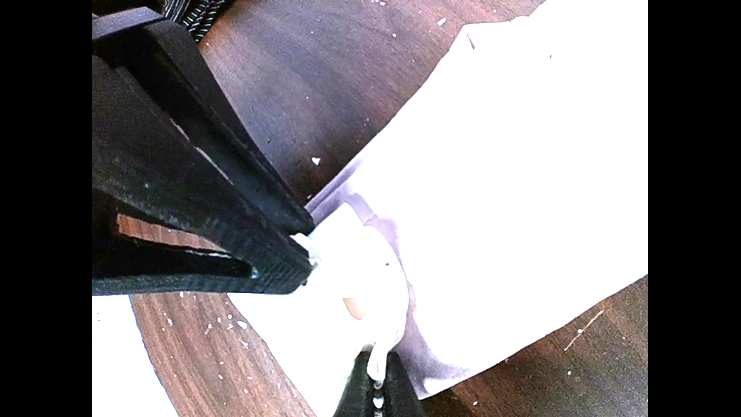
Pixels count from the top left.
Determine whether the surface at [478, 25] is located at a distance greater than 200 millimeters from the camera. No.
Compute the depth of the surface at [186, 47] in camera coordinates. Around 61 millimeters.
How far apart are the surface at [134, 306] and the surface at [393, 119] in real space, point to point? Around 246 millimeters.
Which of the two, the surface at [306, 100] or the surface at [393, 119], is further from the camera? The surface at [306, 100].
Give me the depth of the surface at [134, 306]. Around 178 millimeters.
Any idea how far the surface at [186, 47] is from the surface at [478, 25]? Around 105 millimeters.
